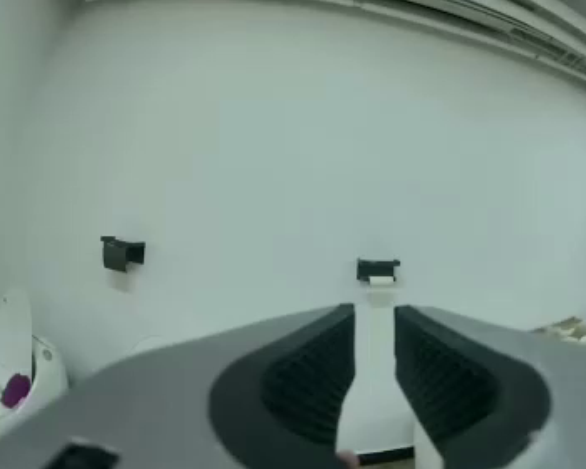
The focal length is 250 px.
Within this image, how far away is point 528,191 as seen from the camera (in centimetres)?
103.6

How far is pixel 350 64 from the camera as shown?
111.2 cm

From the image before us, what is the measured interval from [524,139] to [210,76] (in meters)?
1.870

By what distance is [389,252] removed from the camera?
1.114 meters

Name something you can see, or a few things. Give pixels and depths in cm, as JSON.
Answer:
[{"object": "holder", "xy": [377, 273], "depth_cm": 109.1}]

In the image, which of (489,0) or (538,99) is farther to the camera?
(538,99)

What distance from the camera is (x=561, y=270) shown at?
3.396 ft

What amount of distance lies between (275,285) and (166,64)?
1.264 meters

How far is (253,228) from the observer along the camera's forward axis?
1166 mm

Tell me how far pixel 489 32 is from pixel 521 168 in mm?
969

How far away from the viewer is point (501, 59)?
1.017 meters

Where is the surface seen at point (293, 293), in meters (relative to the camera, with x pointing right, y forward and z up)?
(-0.001, 1.160, -0.262)

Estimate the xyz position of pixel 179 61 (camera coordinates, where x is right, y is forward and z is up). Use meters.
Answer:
(-0.666, 1.188, 0.870)

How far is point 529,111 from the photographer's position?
3.316ft

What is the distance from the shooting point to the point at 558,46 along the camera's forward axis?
0.803 m

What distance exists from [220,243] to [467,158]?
51.29 inches
